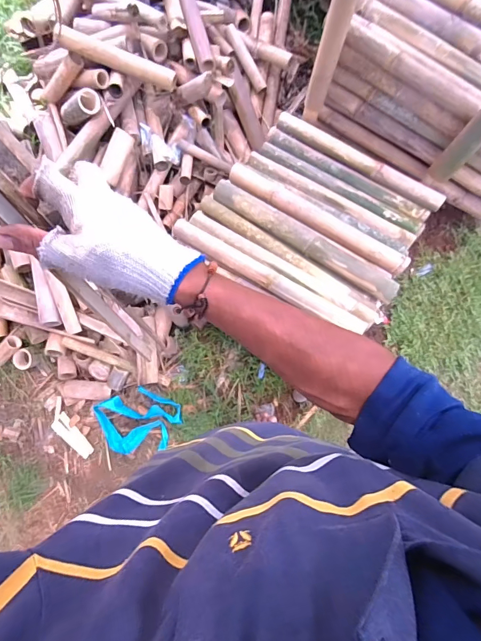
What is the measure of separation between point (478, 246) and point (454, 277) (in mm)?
197

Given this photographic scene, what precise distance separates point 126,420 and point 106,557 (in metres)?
1.357

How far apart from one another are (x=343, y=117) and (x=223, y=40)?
629 millimetres

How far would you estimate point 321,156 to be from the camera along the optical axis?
1.634 m

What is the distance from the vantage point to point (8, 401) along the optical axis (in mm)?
1554

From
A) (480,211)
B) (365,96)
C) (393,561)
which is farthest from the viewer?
(480,211)

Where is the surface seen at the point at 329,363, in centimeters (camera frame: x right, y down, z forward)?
(7.4, 3.6, 33.3)

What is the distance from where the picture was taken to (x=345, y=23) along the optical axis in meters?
1.280

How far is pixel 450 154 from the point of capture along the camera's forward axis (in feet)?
4.616

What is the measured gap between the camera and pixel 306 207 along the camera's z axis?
1.464 metres

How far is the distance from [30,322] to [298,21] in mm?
1874

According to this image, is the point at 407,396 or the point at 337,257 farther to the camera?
the point at 337,257

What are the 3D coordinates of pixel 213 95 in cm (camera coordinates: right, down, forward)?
(-11.2, -90.0, 158.6)

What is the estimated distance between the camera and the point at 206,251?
1.343 m

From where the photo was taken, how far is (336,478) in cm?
29.0

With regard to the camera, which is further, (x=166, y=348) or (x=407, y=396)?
(x=166, y=348)

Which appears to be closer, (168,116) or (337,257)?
(337,257)

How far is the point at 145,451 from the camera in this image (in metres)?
1.494

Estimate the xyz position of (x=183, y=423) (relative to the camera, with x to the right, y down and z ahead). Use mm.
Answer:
(-216, 389, 1471)

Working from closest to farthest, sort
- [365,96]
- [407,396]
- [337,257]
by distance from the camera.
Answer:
[407,396] → [337,257] → [365,96]

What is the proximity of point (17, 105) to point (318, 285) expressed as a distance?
1.562 meters

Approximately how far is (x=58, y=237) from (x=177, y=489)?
25.7cm

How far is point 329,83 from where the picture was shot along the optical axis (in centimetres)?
153.0
